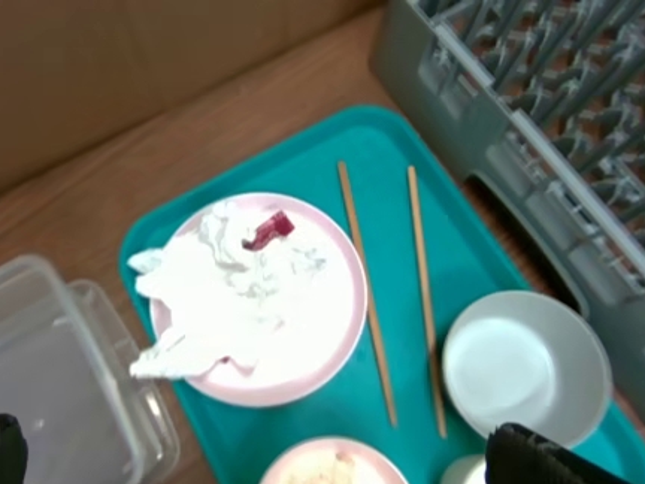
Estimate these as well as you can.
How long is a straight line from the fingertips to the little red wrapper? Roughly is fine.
33 cm
